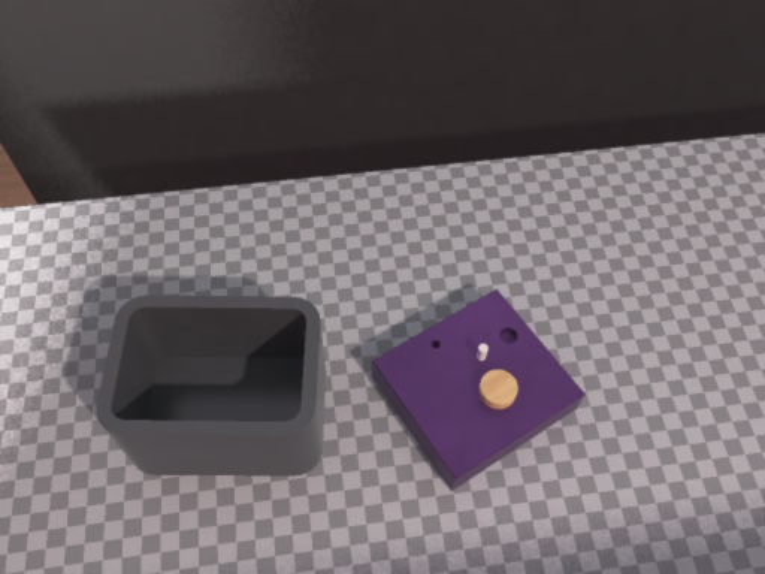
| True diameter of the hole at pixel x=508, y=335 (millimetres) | 9 mm |
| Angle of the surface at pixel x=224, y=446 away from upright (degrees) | 0° |
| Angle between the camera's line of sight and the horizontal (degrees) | 59° |
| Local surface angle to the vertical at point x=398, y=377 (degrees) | 90° |
